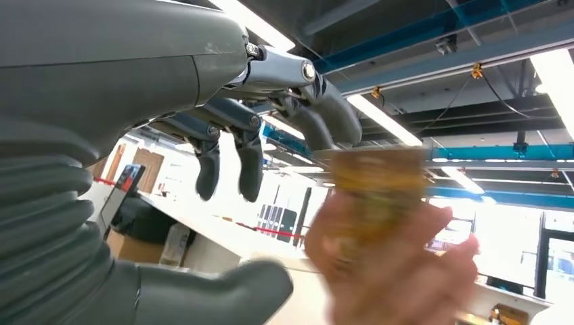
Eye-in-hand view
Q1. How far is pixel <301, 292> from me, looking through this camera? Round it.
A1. 40 centimeters

